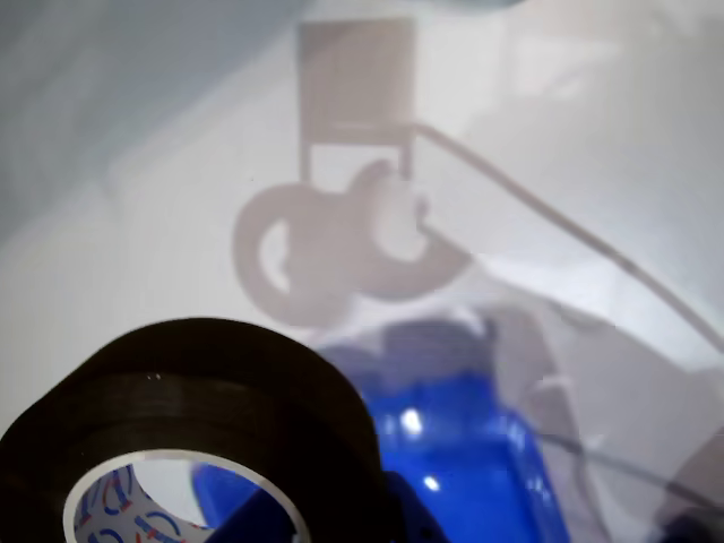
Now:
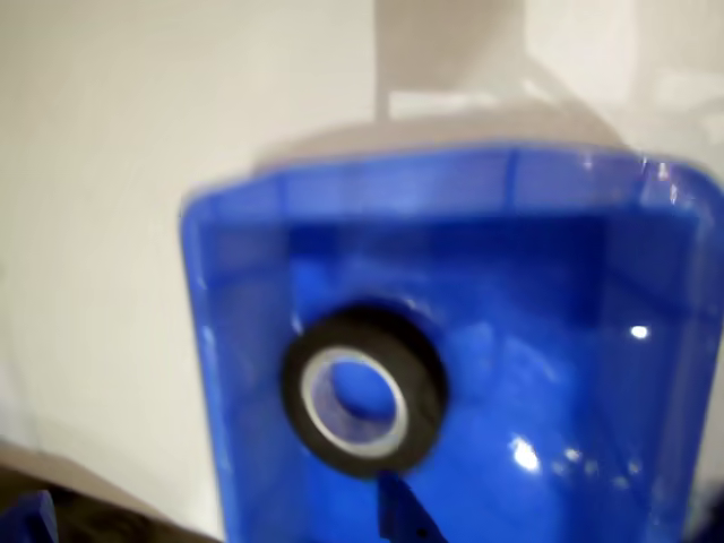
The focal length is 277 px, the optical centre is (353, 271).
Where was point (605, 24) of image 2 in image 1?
[461, 194]
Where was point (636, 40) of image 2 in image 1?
[485, 198]
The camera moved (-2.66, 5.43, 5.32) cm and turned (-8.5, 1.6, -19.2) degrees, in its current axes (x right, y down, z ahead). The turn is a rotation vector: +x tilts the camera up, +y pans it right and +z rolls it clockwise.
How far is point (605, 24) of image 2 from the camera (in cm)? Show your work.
Same point in image 1: (461, 194)
Lens distortion: too large to triangulate
Estimated depth ≈ 11.0 cm
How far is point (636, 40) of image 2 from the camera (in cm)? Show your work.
Same point in image 1: (485, 198)
Lens distortion: too large to triangulate
Estimated depth ≈ 10.9 cm
